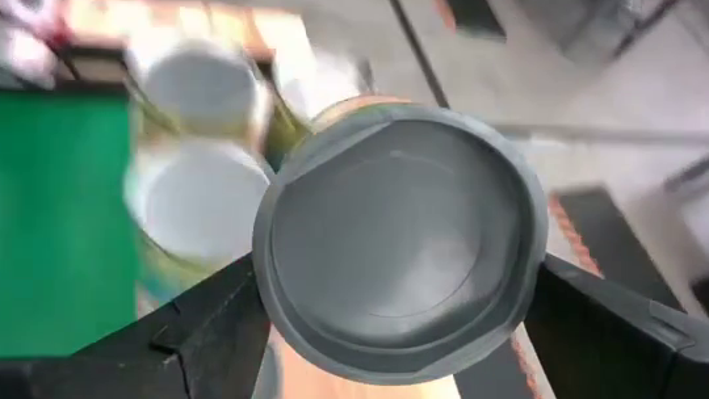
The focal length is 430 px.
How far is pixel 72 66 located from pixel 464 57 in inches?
88.68

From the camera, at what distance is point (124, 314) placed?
15.15 inches

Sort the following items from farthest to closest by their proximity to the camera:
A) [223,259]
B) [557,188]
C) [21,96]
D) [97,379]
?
[557,188]
[21,96]
[223,259]
[97,379]

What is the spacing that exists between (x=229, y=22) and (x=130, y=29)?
132 millimetres

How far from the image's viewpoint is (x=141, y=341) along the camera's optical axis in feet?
0.20

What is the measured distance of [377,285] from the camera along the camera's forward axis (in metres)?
0.11

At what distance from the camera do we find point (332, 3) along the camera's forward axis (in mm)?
2229

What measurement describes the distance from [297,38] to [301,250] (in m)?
0.61

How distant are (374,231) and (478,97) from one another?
7.609 feet

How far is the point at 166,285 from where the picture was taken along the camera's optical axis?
0.666 ft

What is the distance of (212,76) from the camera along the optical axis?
0.23 meters

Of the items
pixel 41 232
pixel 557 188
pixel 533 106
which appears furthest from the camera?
pixel 533 106

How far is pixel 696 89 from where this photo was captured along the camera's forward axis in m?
3.29

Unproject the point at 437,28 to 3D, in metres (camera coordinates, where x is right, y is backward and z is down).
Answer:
(0.486, -2.478, -0.995)

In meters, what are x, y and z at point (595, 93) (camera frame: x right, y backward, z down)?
(1.572, -2.743, -0.688)

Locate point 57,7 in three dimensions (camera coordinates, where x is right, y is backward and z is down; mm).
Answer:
(-355, -514, -230)

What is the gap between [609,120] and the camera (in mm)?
2645

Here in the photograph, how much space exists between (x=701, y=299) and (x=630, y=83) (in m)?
1.62

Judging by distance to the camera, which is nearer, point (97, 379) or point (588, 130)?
point (97, 379)

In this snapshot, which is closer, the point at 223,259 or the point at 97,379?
the point at 97,379

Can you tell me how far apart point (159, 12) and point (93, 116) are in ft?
0.63

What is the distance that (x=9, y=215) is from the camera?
1.292 feet

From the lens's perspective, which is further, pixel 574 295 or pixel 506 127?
pixel 506 127
